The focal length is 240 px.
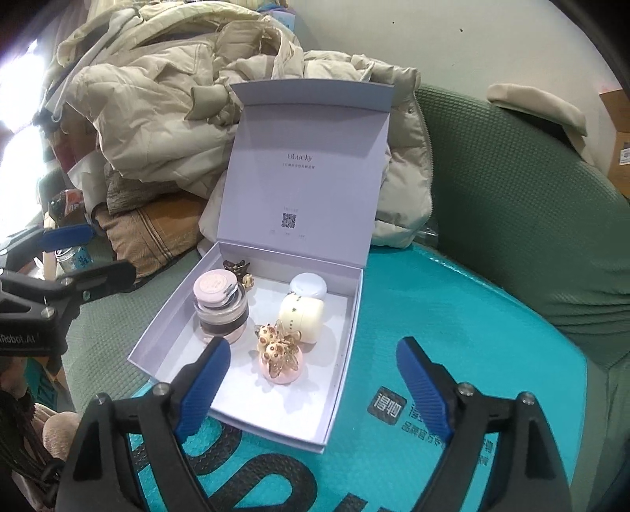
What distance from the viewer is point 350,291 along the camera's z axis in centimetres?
33.7

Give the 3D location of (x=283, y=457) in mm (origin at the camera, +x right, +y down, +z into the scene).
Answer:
(-29, 186, 191)

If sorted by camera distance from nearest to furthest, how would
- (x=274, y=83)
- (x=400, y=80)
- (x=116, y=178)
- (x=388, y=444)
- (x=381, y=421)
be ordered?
(x=388, y=444) → (x=381, y=421) → (x=274, y=83) → (x=400, y=80) → (x=116, y=178)

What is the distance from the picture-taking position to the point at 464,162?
0.338 m

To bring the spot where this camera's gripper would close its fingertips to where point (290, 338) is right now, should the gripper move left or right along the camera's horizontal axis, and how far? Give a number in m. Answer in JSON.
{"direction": "left", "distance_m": 0.024}

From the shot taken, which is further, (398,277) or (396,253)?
(396,253)

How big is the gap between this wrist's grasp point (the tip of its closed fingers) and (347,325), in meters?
0.188

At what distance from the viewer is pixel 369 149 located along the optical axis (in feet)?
0.923

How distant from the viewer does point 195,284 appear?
264 mm

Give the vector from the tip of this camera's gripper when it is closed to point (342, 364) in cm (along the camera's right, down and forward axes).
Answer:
(3.1, 6.1, 11.4)

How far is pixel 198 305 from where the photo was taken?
256mm

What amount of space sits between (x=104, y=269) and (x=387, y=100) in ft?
1.097

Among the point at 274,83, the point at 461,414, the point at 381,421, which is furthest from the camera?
the point at 274,83

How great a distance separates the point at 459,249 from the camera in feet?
1.374

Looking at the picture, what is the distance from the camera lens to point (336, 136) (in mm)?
286

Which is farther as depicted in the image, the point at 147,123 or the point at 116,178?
the point at 116,178

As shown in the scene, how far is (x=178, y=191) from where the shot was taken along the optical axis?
407 millimetres

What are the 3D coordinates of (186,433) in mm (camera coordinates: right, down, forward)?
(-43, 54, 60)

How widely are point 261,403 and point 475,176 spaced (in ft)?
1.567

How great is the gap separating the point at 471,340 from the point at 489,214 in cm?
23.2

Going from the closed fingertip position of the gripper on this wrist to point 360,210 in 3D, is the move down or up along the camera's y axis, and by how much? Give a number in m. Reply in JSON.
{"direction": "up", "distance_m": 0.115}

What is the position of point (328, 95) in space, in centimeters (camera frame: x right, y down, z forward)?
(2.2, -23.5, 25.9)

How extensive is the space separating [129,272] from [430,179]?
1.488 feet

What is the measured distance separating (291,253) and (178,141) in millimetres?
251

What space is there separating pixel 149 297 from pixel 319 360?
29.2 cm

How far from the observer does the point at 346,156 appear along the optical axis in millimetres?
289

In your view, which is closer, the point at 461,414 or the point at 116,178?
the point at 461,414
